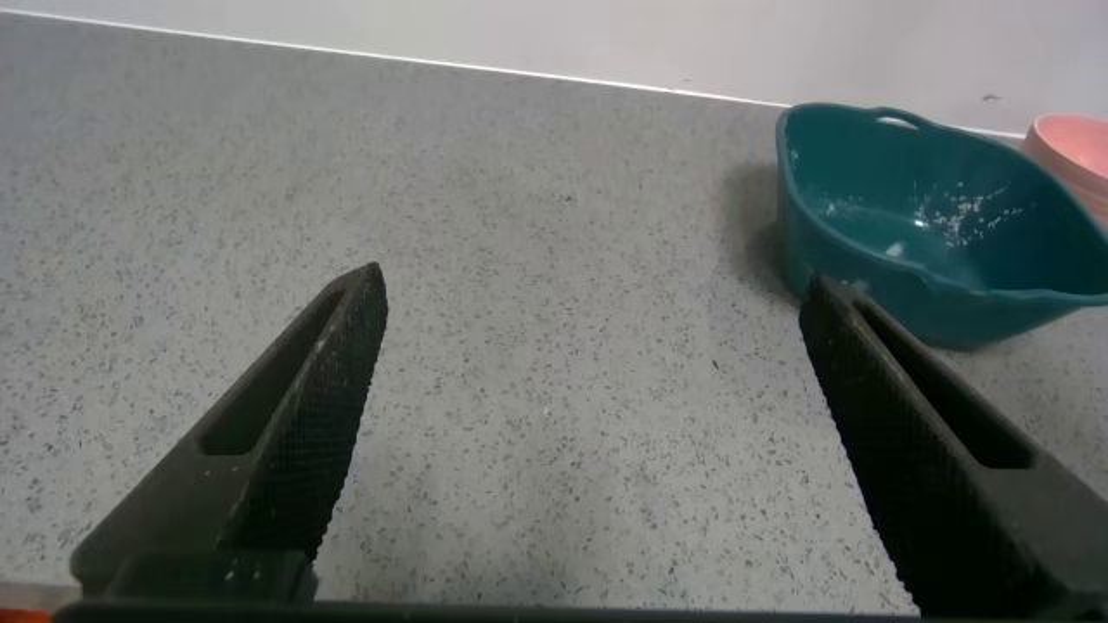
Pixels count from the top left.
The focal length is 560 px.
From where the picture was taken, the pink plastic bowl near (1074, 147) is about 531 mm away.
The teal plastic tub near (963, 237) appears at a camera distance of 444 mm.
